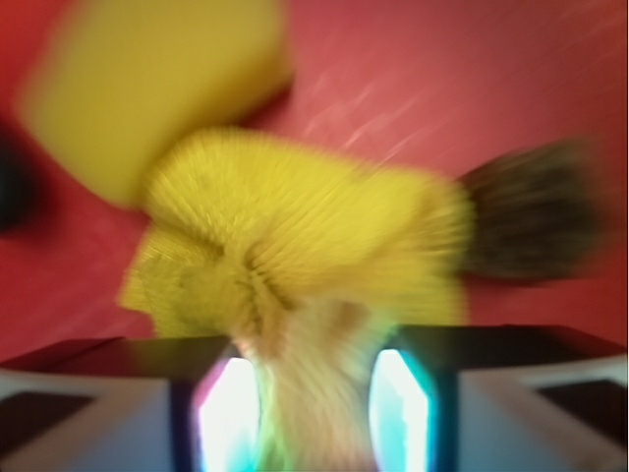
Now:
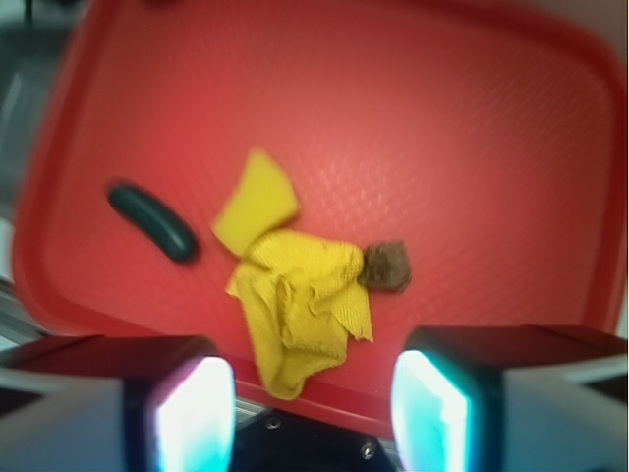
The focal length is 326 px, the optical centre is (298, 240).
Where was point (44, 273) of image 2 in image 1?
out of view
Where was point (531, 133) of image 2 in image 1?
out of view
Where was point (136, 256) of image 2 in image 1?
out of view
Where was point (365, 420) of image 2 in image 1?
out of view
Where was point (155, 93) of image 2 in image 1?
out of view
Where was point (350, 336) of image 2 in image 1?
hidden
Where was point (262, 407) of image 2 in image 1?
out of view
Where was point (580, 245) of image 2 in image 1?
out of view
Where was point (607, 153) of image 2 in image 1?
out of view
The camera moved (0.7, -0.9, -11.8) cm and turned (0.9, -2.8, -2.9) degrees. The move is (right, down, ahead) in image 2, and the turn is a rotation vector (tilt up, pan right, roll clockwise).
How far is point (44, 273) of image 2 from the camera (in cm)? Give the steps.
Same point in image 1: out of view, so can't triangulate
Estimated depth ≈ 23.2 cm
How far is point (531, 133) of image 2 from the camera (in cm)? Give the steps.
Same point in image 1: out of view, so can't triangulate
Estimated depth ≈ 21.8 cm
